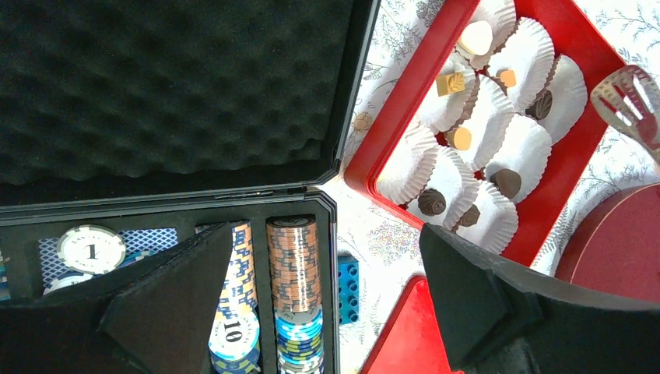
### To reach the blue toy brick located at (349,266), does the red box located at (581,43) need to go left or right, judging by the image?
left

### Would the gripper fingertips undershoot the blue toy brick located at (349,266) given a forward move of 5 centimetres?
yep

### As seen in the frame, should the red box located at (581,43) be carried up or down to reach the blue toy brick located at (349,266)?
down

